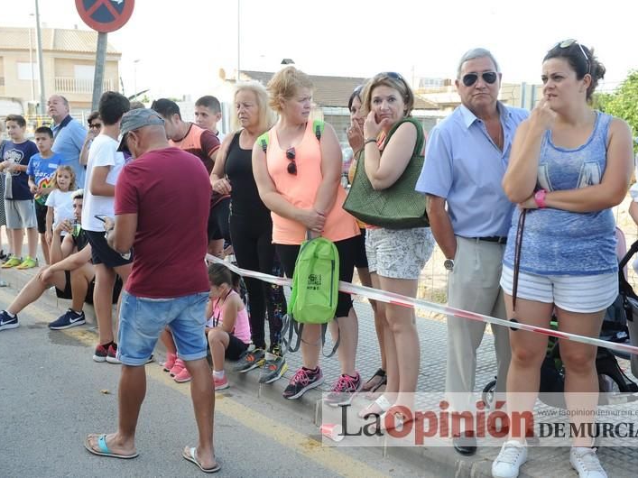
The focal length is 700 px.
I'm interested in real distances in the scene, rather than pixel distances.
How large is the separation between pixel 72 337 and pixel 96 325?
41 centimetres

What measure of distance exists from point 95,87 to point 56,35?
72.1 metres

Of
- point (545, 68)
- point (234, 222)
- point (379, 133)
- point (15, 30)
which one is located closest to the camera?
point (545, 68)

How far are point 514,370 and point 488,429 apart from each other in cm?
47

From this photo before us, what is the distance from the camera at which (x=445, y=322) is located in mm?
6398

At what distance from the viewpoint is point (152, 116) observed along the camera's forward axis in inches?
149

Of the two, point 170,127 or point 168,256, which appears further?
point 170,127

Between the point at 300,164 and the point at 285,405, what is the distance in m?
1.59

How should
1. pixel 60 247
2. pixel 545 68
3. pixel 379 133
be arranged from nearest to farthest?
pixel 545 68, pixel 379 133, pixel 60 247

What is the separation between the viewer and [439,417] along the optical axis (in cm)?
390

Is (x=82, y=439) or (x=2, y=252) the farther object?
(x=2, y=252)

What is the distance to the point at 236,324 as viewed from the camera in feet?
17.4

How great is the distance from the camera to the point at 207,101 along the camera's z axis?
6.29m

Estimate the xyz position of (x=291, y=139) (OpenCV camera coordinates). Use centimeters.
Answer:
(-17, -64, 451)

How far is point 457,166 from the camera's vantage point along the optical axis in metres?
3.55

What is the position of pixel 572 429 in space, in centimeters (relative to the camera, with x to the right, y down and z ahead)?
(122, 92, 342)

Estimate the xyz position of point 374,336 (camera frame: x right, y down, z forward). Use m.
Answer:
(0.45, 0.80, 5.75)

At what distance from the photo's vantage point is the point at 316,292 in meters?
4.21

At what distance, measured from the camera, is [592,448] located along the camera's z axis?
10.9ft

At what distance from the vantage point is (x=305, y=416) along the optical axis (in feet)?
14.7

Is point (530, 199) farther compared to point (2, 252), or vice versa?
point (2, 252)

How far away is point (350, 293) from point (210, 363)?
153 centimetres

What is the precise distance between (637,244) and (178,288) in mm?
2397
